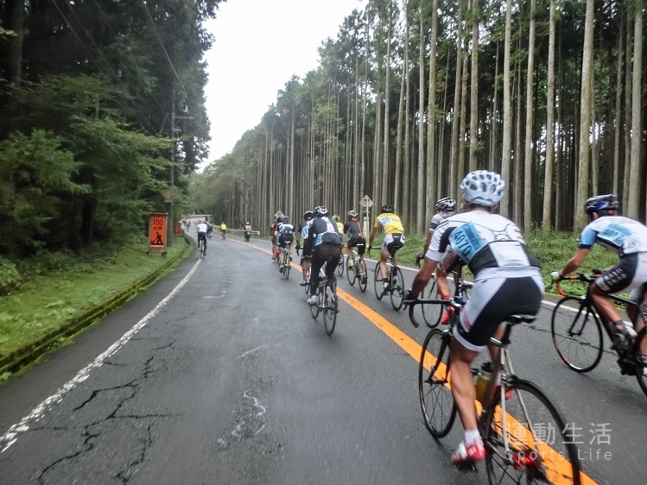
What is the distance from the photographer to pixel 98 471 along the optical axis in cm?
302

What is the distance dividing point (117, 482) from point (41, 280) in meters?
9.51

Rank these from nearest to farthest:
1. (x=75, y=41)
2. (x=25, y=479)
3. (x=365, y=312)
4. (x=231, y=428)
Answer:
(x=25, y=479) → (x=231, y=428) → (x=365, y=312) → (x=75, y=41)

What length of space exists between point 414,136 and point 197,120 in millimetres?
14870

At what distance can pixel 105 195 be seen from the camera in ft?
50.4

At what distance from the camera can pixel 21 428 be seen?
3.72m

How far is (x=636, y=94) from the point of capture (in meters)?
16.6

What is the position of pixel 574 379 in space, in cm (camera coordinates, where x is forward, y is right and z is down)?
(467, 251, 137)

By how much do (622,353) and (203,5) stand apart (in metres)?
19.0

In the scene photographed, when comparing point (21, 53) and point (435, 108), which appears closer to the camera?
point (21, 53)

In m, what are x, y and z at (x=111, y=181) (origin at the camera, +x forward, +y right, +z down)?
(14.66, -6.68, -1.91)

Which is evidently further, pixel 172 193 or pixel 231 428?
pixel 172 193

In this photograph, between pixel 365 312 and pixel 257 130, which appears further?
pixel 257 130

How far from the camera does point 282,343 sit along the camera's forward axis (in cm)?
620

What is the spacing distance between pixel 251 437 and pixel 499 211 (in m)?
20.3

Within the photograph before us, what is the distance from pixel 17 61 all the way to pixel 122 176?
13.8ft

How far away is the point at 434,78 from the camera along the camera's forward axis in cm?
2349

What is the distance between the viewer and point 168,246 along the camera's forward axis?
90.2ft

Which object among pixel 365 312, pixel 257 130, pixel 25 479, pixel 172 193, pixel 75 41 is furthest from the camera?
pixel 257 130

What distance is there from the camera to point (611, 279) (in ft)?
14.1

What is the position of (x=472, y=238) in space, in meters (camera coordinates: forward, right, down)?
(2.71, 0.86, -0.02)

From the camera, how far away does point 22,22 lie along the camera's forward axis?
39.9ft

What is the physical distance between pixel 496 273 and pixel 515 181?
73.3 ft
